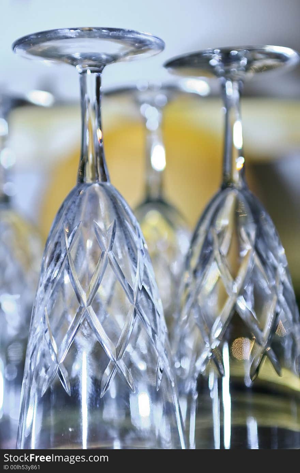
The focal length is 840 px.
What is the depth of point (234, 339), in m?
0.37
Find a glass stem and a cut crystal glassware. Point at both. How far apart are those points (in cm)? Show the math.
Glass stem: pixel (91, 131), depth ≈ 35.1 cm
Cut crystal glassware: pixel (95, 292), depth ≈ 33.9 cm
Gap in the image plane ≈ 6.6 cm
Depth gap = 35.1 − 33.9 = 1.2 cm
Total distance = √(gap in the image plane² + depth gap²) = √(6.6² + 1.2²) = 6.7 cm
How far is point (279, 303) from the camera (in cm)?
37.5
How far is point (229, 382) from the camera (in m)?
0.36
